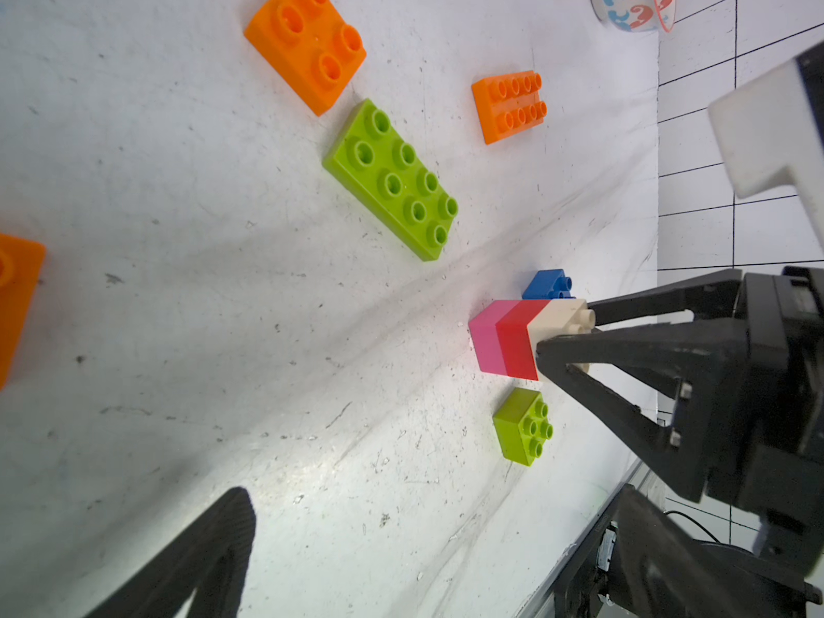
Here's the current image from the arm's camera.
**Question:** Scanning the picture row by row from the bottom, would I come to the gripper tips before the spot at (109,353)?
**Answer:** Yes.

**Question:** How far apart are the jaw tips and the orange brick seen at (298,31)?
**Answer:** From the end effector fingertips to the orange brick seen at (298,31) it is 14.6 centimetres.

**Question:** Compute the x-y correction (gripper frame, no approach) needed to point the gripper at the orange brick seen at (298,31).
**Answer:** To line the gripper up with the orange brick seen at (298,31) in its own frame, it should move 4.6 centimetres to the left and 11.3 centimetres up.

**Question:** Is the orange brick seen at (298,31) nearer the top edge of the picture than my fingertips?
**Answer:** Yes.

